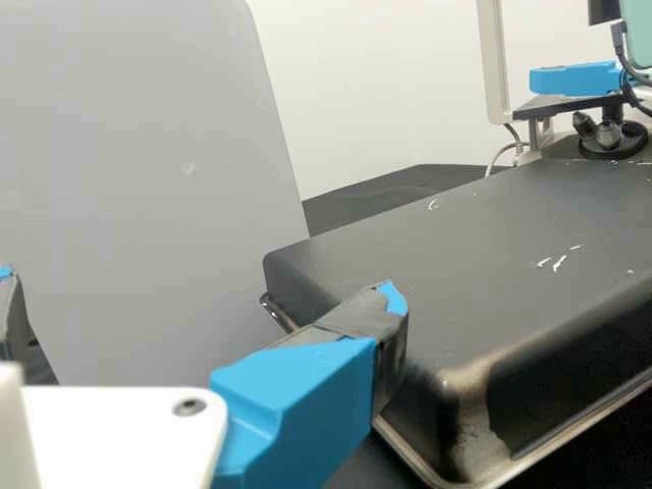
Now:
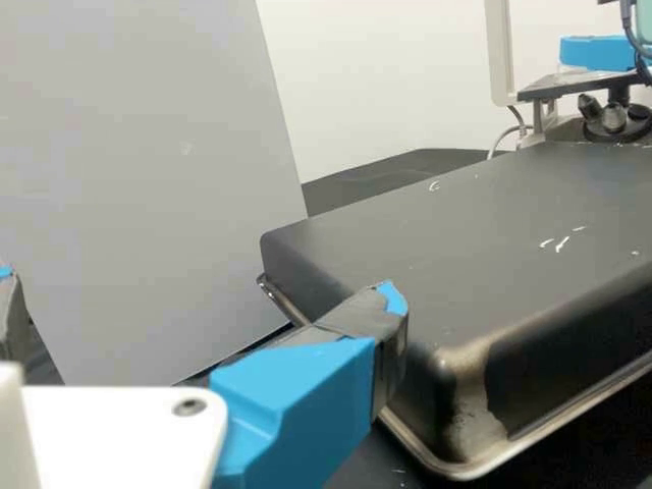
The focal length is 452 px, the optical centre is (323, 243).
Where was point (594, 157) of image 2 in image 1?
[590, 174]
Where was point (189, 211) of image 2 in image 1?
[193, 232]
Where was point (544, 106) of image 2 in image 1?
[539, 124]
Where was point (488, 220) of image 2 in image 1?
[487, 238]
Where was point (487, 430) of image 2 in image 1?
[490, 449]
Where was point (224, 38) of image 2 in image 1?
[226, 64]
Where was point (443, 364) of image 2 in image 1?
[445, 384]
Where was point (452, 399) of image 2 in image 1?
[455, 420]
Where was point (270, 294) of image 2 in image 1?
[273, 314]
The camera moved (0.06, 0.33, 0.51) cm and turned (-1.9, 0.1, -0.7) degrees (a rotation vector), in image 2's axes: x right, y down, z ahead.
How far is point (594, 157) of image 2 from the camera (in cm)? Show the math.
In image 1: (590, 174)
Lens distortion: too large to triangulate
Estimated depth ≈ 38.3 cm
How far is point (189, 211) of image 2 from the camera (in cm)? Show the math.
In image 1: (193, 232)
Lens distortion: small
Corrected for the turn = (193, 232) rotated by (1.9, -0.1, 0.7) degrees = (192, 215)
Parallax in y = 215 − 211 = 4 px, too small to triangulate
Estimated depth ≈ 39.6 cm
